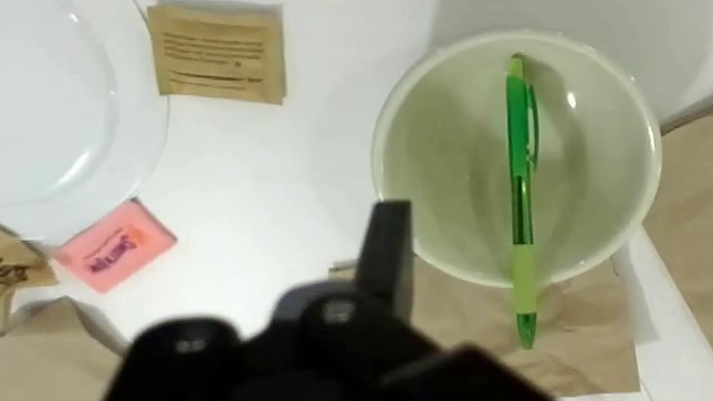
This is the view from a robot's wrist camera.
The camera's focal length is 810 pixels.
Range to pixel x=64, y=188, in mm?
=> approximately 459 mm
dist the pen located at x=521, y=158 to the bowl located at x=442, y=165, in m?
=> approximately 0.045 m
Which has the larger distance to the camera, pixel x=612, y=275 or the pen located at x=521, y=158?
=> pixel x=612, y=275
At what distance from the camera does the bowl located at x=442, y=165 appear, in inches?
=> approximately 16.2 in
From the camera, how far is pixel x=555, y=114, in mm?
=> approximately 407 mm
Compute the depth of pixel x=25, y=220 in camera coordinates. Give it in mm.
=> approximately 473 mm
